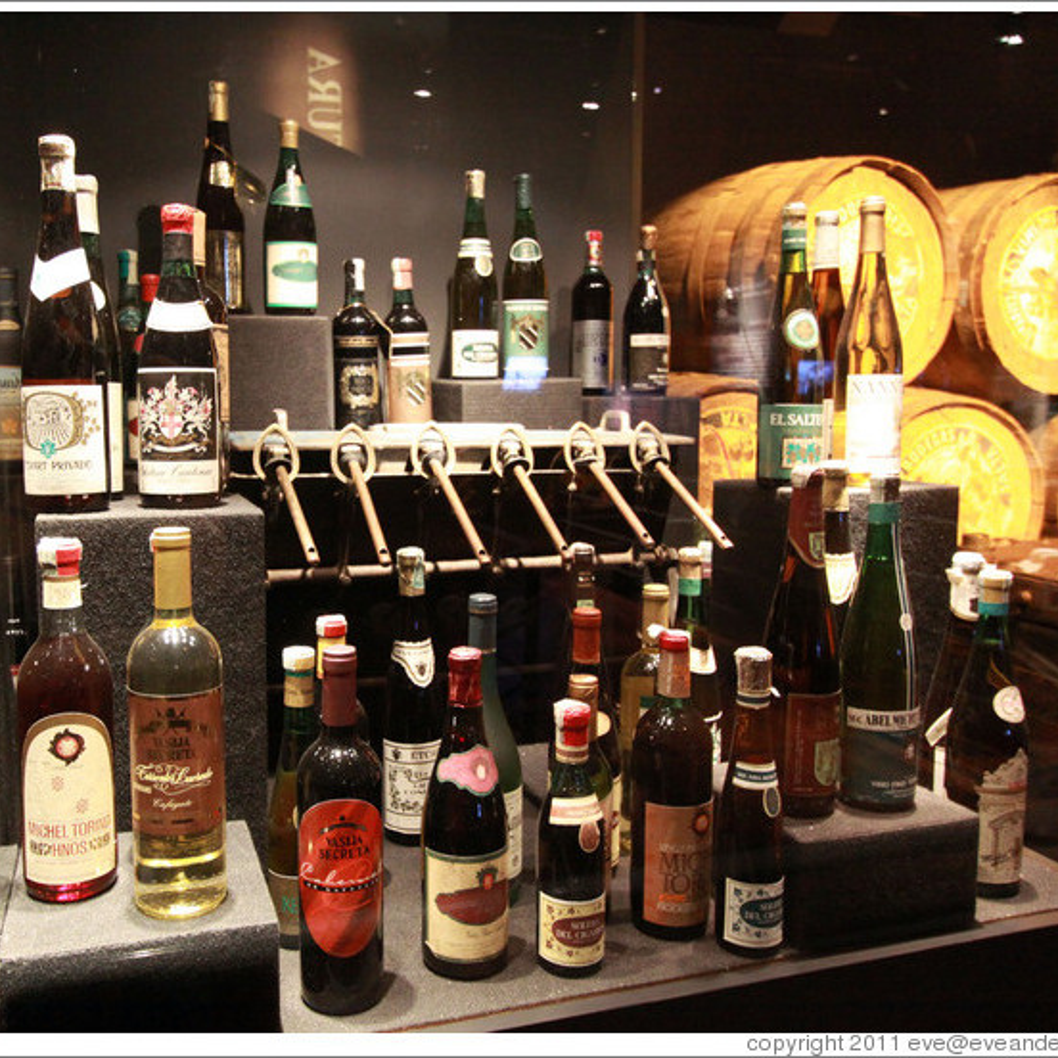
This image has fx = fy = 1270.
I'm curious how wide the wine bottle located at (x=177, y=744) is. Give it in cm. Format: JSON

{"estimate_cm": 6.8}

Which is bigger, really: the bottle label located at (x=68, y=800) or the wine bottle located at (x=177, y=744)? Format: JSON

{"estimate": "wine bottle"}

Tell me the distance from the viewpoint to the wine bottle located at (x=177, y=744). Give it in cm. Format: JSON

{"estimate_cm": 96.9}

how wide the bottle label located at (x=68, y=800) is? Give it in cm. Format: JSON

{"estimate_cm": 7.0}

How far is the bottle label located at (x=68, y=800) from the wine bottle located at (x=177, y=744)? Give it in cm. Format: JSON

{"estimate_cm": 9.5}

